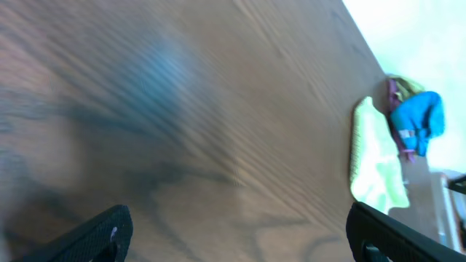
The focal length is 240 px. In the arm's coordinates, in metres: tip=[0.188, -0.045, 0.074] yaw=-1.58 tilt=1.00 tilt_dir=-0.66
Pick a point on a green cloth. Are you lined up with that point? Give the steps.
Green cloth: at (376, 178)
Spot straight below the gripper: (141, 207)
Gap right in the image: about 0.438 m
Gap up in the image: about 0.046 m
Image right, in the arm's axes = (cos(yaw), sin(yaw)) = (cos(-1.58), sin(-1.58)) = (-0.009, -1.000)
Image up, in the arm's axes = (-sin(yaw), cos(yaw)) = (1.000, -0.009)
Move = gap right * image right + gap up * image up = 0.438 * (-0.009, -1.000) + 0.046 * (1.000, -0.009) = (0.042, -0.438) m
Goal = tip + move = (0.188, -0.045) + (0.042, -0.438) = (0.230, -0.483) m
Length of the move = sqrt(0.042^2 + (-0.438)^2) = 0.440 m
Lined up (within 0.02 m)? 0.440 >= 0.02, so no
